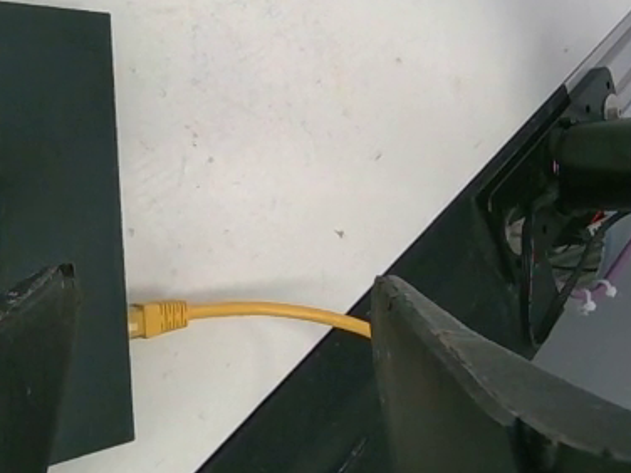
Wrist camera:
Estimate the distance between the camera and the spot at pixel [437, 153]. (in m)
Answer:
0.435
Please determine whether the spot at pixel [309, 430] is closer to the camera than the spot at pixel [76, 7]. Answer yes or no.
Answer:
no
How far does the spot at pixel [66, 104] lie from the point of view of this shot, in m?
Answer:
0.244
What distance is there between the spot at pixel [32, 324] and the spot at pixel [437, 153], in m?
Answer:
0.343
Find the distance between the spot at pixel [423, 381] and the spot at pixel [76, 7]. (in m)
Answer:
0.224
Is the spot at pixel [20, 46] nearer to the point the photo was taken from than the spot at pixel [423, 381]? Answer yes or no.
Answer:
no
